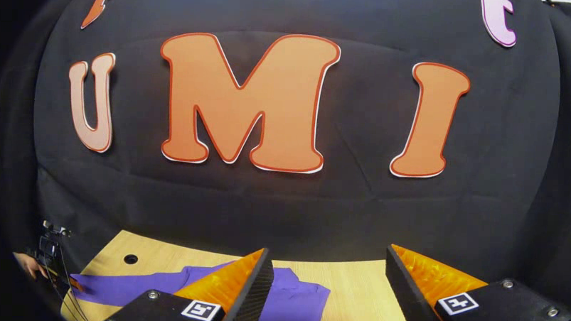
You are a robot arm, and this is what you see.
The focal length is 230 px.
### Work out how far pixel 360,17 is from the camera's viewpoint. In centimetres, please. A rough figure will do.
Maybe 34 centimetres.

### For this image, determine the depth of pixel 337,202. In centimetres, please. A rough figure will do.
Maybe 53 centimetres.

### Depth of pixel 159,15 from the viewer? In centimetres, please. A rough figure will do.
35 centimetres from the camera.

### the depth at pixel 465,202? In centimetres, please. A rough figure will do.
It's 53 centimetres away.

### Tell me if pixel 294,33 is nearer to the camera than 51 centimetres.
Yes

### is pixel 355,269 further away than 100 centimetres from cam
No

